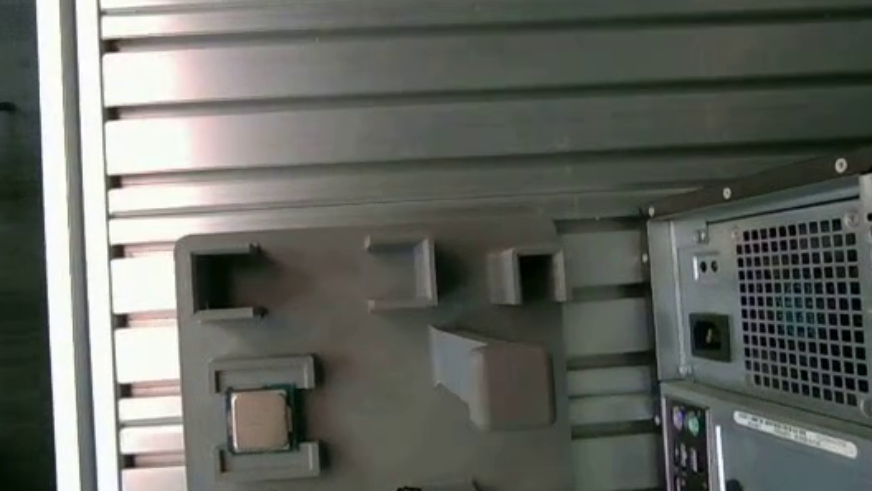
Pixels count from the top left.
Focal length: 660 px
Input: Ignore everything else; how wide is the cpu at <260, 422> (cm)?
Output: roughly 3.4 cm
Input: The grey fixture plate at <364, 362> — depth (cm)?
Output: roughly 37.0 cm
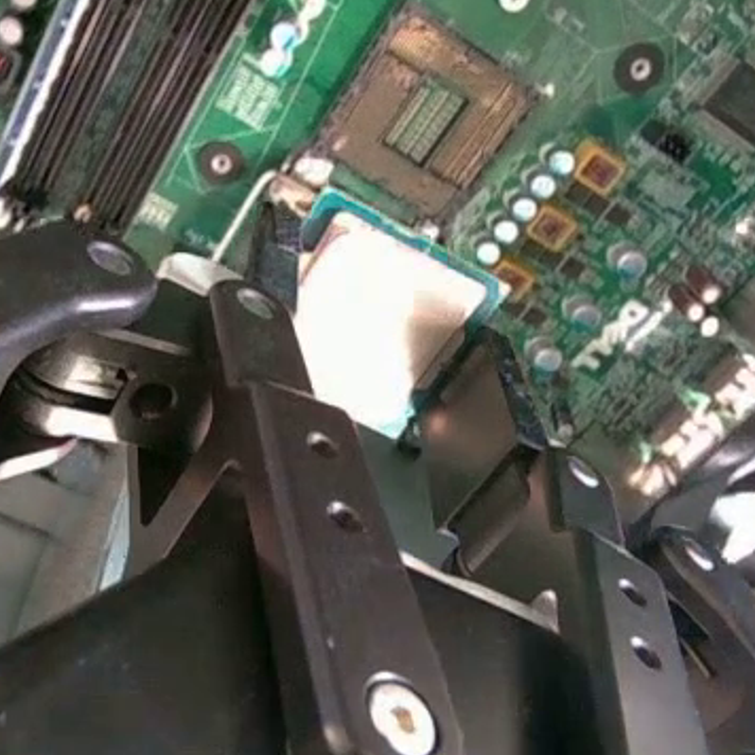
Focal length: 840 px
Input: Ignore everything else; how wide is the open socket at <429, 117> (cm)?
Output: roughly 4.0 cm
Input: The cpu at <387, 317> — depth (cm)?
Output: roughly 15.1 cm
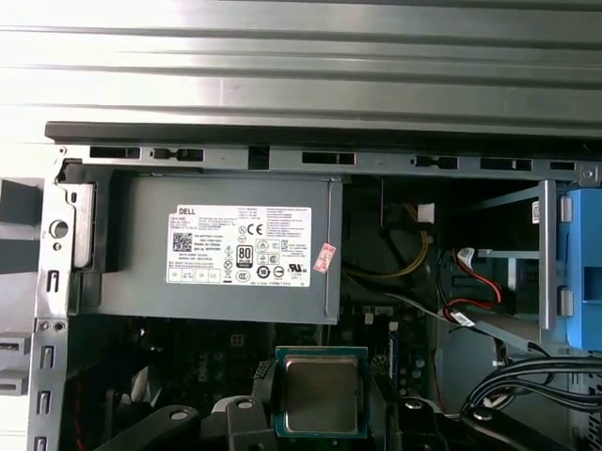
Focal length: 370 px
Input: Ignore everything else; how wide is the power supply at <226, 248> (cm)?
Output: roughly 7.8 cm
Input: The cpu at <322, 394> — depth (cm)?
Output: roughly 15.0 cm
